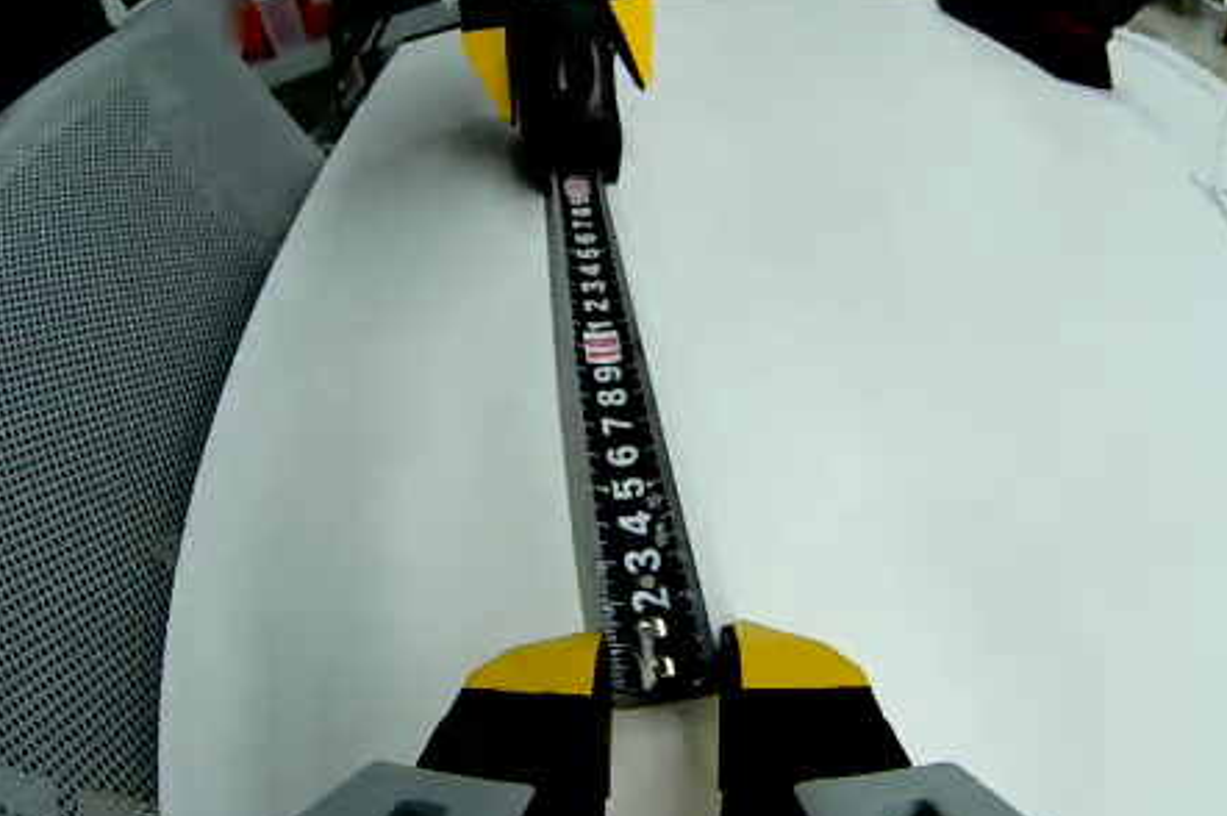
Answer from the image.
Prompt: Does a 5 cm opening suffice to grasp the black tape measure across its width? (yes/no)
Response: yes

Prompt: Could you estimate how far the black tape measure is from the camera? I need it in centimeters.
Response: 11.8 cm

